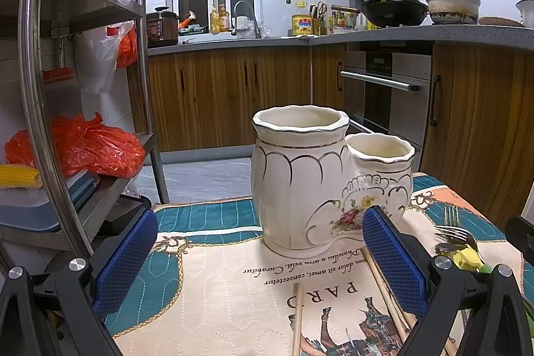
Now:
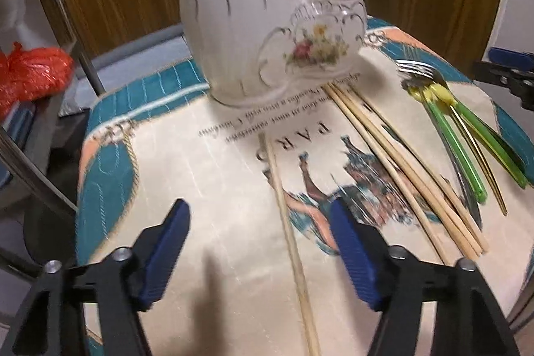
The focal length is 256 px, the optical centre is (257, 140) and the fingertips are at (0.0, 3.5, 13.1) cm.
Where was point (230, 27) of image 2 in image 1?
[289, 193]
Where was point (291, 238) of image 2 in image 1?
out of view
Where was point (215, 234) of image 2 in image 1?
[232, 353]
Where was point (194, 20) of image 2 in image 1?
[261, 178]
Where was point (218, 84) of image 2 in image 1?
[270, 233]
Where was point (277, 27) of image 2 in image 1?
[329, 200]
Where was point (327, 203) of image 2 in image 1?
[335, 351]
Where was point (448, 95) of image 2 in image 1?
[476, 258]
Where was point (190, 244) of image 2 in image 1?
[208, 355]
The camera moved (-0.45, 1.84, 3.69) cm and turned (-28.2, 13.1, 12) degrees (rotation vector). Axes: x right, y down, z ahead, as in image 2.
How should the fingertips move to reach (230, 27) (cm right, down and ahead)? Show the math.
Same point in image 1: (289, 193)
Lens distortion: too large to triangulate
Depth by eye ≈ 15.8 cm
Right of the camera ≈ -1.8 cm
Down from the camera ≈ -7.5 cm
From the fingertips = (right, down, depth) - fingertips = (-1.8, -7.5, 15.8) - (0.0, 3.5, 13.1) = (-1.8, -11.0, 2.7) cm
Between the fingers? no
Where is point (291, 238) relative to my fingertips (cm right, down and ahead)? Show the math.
Same point in image 1: out of view, so can't triangulate
Depth by eye ≈ 14.2 cm
Right of the camera ≈ 2.0 cm
Down from the camera ≈ 5.8 cm
From the fingertips = (right, down, depth) - fingertips = (2.0, 5.8, 14.2) - (0.0, 3.5, 13.1) = (2.0, 2.3, 1.1) cm
Between the fingers? no
